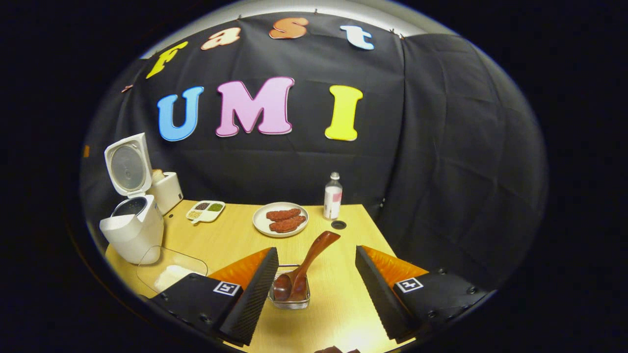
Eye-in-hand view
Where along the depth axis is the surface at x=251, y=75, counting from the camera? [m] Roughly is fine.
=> Estimated at 0.51 m.
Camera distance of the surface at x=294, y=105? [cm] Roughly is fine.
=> Somewhere near 61 cm.
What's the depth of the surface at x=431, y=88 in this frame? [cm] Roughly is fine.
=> Estimated at 48 cm.
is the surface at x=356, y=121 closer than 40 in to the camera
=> yes
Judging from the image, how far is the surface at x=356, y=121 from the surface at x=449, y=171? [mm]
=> My estimate is 503 mm.
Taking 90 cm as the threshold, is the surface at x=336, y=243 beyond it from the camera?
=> no
